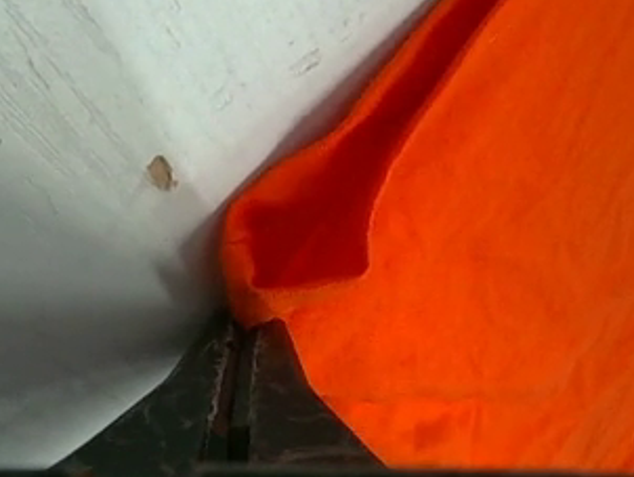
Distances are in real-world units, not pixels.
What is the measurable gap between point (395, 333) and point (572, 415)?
195mm

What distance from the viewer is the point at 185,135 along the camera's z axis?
0.117m

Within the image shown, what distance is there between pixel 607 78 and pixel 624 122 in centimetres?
2.8

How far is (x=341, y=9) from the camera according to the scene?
0.126 metres

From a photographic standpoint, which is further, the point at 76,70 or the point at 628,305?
the point at 628,305

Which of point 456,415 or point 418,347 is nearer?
point 418,347

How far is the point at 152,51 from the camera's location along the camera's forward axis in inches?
4.14

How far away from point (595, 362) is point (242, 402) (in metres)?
0.272

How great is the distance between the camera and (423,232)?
0.181 m

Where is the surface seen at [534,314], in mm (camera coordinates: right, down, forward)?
(67, 23, 259)

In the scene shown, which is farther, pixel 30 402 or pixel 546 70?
pixel 546 70

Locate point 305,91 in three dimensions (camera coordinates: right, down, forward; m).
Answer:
(-0.002, -0.023, 0.131)

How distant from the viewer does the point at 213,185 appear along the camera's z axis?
127mm

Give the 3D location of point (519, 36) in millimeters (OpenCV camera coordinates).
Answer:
(39, -39, 162)

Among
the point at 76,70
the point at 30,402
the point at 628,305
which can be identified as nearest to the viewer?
the point at 76,70

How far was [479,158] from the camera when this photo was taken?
0.592ft

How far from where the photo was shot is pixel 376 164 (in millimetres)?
148

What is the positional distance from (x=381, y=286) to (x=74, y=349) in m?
0.075

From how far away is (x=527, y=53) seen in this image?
16.9cm

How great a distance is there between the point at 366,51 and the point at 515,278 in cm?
11.5

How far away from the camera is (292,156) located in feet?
0.445

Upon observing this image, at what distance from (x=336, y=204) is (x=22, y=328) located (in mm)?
57

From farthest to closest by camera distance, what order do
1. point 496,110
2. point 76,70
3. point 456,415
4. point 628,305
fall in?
point 628,305
point 456,415
point 496,110
point 76,70
